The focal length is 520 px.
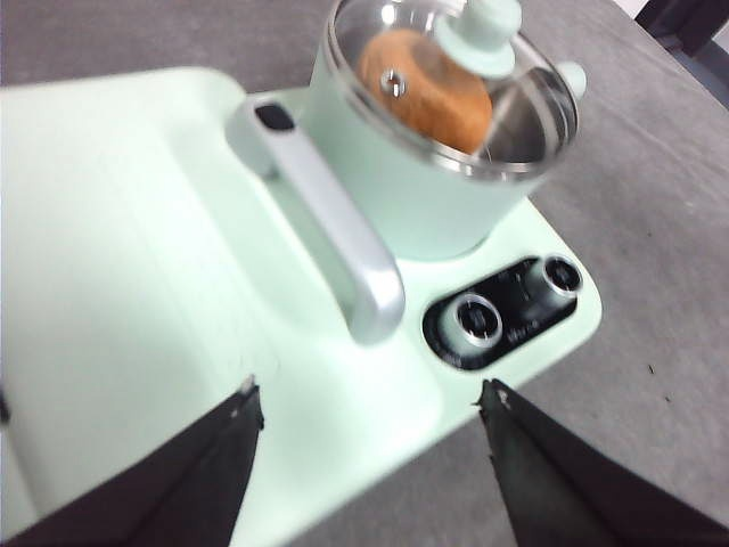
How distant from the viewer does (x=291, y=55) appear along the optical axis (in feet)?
1.598

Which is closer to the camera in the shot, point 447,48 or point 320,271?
point 320,271

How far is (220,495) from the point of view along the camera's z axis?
0.318 feet

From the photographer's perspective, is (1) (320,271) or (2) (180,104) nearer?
(1) (320,271)

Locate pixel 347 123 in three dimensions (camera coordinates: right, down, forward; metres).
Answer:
(-0.013, -0.080, 0.276)

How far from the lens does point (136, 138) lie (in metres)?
0.270

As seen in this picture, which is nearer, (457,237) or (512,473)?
(512,473)

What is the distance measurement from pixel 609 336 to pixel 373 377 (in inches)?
10.94

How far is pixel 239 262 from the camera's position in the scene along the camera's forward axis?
251mm

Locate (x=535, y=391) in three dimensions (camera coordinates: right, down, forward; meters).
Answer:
(0.120, 0.086, 0.381)

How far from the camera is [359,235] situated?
0.784ft

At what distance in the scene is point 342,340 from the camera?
0.248m

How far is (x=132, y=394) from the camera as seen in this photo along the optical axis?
204 millimetres

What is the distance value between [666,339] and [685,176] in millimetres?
261

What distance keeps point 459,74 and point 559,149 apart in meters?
0.073

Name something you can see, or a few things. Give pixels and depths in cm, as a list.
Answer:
- orange-brown potato [424,92]: 29.6 cm

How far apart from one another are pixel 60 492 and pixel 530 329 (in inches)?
10.36

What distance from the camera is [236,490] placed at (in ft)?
0.344
